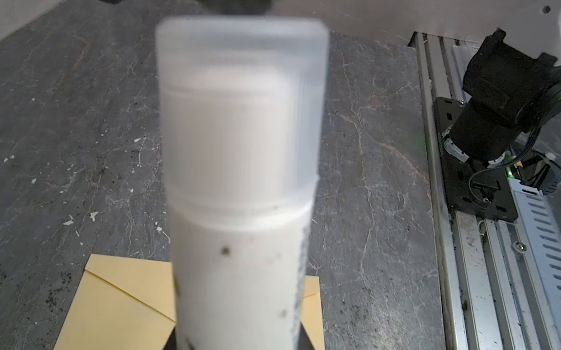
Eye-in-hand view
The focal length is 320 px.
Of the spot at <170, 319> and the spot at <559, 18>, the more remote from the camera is the spot at <559, 18>.
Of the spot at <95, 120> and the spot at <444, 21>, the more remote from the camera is the spot at <444, 21>.
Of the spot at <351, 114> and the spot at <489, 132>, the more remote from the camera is the spot at <351, 114>.
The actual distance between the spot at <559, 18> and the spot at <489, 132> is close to 123 mm.
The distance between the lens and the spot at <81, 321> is 257 mm.
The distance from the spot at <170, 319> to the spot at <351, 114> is 351 mm.
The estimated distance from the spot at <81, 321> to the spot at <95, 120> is 251 mm.
